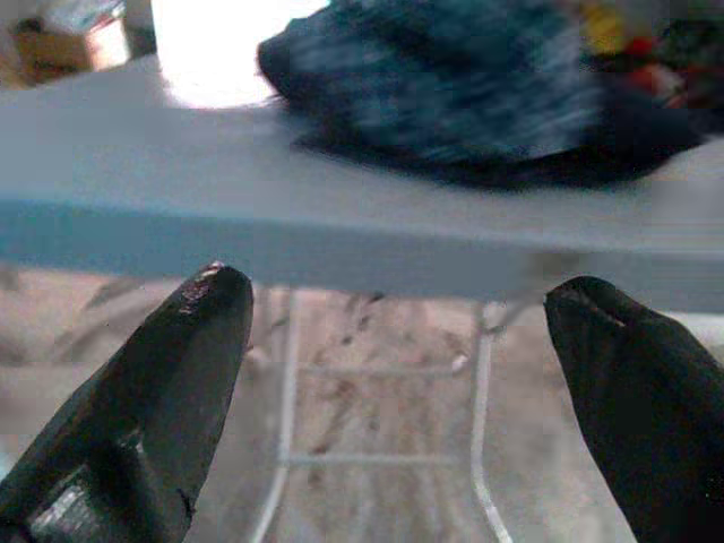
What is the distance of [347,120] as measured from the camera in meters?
0.30

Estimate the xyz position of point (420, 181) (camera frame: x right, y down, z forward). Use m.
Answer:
(0.032, -0.048, 0.259)

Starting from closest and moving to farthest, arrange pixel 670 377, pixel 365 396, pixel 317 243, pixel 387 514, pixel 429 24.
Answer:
pixel 670 377 < pixel 317 243 < pixel 429 24 < pixel 387 514 < pixel 365 396

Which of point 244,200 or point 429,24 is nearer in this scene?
point 244,200

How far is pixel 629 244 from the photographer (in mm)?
221

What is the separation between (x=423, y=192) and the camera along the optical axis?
0.25 m

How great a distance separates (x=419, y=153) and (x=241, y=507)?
0.81 metres

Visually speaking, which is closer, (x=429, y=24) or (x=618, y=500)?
(x=618, y=500)

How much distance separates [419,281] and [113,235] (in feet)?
0.47

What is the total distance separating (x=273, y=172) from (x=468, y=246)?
11.2 centimetres

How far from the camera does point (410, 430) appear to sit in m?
1.02

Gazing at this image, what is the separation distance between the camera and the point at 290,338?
78.1 centimetres

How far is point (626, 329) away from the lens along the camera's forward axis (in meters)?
0.07

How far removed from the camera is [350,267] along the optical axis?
0.724ft

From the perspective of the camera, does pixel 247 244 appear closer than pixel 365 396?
Yes

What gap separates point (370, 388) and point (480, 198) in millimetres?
931

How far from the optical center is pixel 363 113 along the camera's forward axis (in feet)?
0.96

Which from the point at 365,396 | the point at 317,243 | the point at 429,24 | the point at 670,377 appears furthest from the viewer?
the point at 365,396

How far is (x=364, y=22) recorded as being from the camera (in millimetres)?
268

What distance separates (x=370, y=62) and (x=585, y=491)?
98.4 centimetres

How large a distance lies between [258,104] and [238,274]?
0.30 meters

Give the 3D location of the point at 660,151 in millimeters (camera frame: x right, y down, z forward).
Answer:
(181, -71, 279)

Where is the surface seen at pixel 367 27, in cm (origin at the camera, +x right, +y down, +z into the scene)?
(0.2, -14.0, 26.8)
